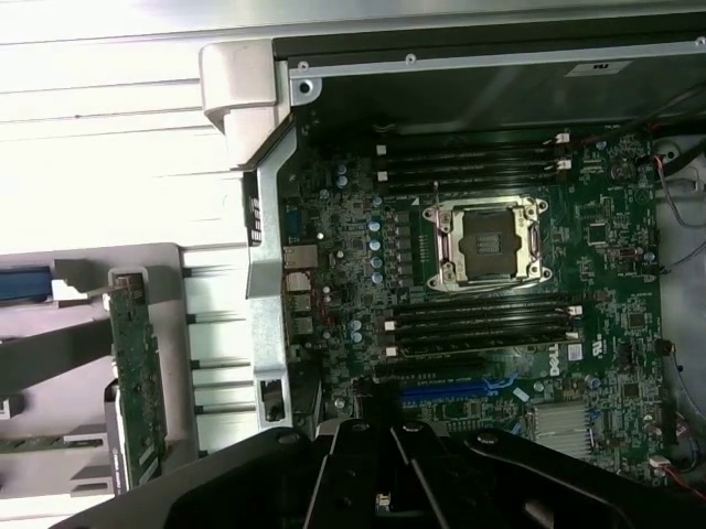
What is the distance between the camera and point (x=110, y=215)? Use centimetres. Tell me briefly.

Estimated at 36.8 cm.

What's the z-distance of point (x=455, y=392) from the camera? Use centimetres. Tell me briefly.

Approximately 35.4 cm.

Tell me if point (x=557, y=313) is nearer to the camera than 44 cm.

yes

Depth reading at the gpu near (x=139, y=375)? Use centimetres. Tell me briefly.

Estimated at 31.4 cm.

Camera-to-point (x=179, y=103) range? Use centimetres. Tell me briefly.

Approximately 36.3 cm.

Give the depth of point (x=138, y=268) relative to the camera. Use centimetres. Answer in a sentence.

It's roughly 32.8 cm from the lens.

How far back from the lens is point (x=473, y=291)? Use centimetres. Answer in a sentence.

I'd estimate 35.2 cm.

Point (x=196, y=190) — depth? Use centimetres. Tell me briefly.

Close to 36.6 cm.

